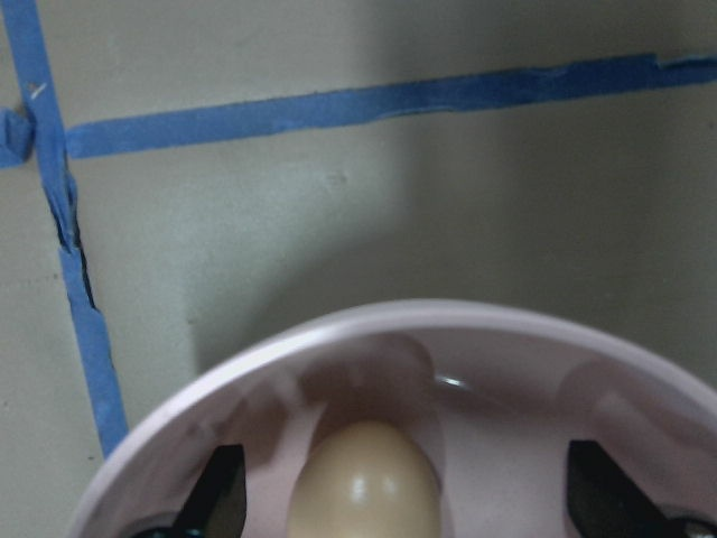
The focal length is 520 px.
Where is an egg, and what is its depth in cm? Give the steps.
Location: (365, 481)
Opposite edges: (298, 479), (436, 479)
Apparent size = 436 - 298 = 138 px
True size ≈ 3.8 cm
Distance = focal length × true size / apparent size = 520 × 3.8 / 138 = 14.3 cm
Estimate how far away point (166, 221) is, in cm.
15.5
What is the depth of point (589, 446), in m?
0.138
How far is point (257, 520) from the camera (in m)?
0.160
